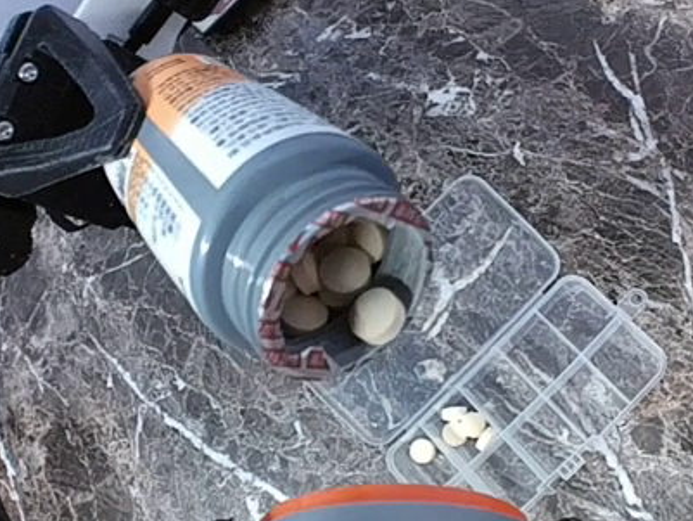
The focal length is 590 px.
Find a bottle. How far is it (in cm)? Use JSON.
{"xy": [234, 179], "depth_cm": 11.1}
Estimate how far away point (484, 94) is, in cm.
33.5
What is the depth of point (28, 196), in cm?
18.8
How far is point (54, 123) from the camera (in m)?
0.178
